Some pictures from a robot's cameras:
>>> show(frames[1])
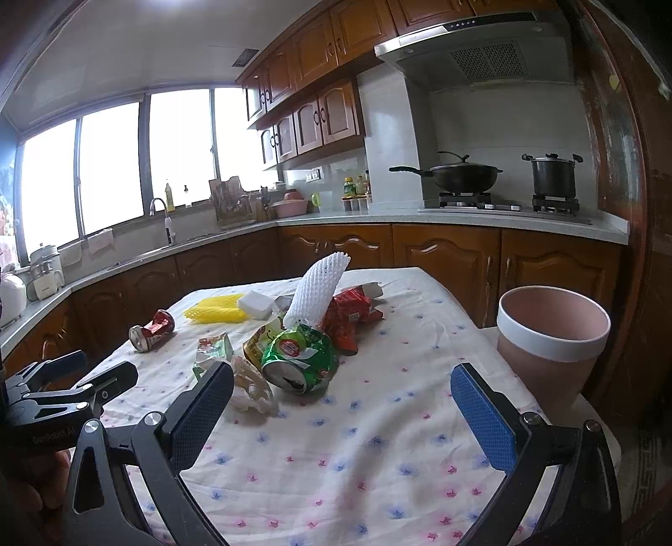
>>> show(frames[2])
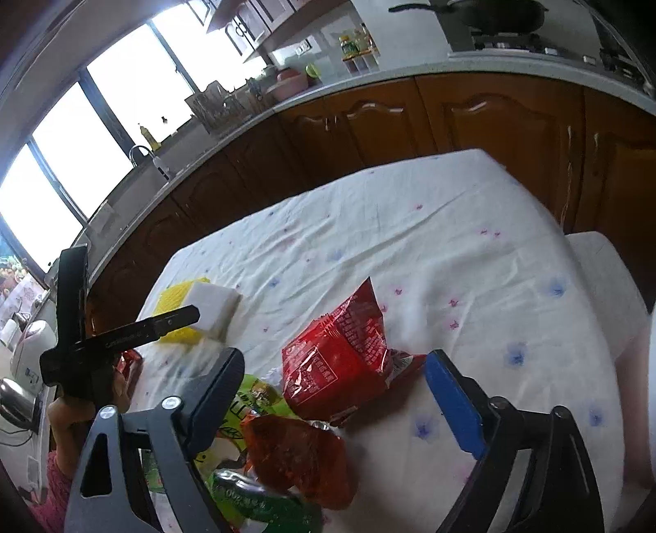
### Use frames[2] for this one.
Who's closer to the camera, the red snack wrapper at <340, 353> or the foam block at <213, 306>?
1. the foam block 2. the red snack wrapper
2

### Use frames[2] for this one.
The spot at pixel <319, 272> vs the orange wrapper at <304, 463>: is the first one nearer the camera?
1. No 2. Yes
1

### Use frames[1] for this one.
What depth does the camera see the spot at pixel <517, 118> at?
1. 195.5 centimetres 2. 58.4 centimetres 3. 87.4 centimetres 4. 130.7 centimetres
3

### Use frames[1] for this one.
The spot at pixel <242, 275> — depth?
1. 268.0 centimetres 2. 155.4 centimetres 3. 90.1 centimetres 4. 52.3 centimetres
2

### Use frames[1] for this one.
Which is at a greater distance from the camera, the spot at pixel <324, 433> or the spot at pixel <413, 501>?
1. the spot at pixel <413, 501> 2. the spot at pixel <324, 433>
2

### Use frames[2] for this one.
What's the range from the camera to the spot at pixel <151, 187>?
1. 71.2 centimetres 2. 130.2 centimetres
2

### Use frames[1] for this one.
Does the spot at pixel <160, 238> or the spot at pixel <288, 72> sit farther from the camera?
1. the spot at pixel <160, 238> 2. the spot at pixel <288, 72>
1

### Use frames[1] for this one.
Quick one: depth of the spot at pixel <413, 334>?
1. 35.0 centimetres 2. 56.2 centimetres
1

